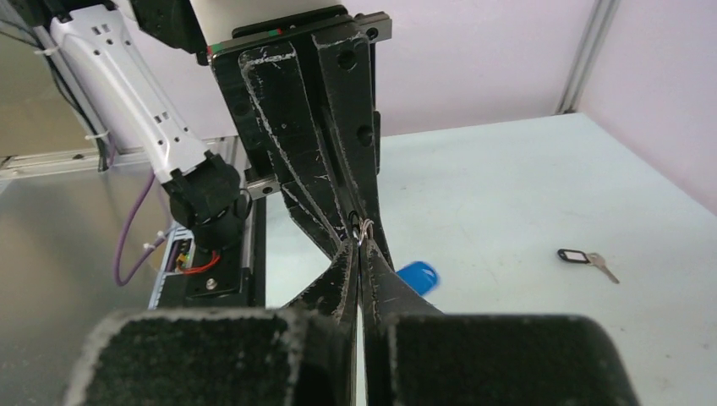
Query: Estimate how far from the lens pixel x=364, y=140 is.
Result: About 16.1 centimeters
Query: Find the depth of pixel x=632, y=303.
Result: About 46.1 centimeters
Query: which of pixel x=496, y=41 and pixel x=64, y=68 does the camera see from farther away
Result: Pixel x=496, y=41
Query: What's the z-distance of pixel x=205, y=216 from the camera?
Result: About 46.1 centimeters
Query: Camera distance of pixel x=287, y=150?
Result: About 15.1 centimeters
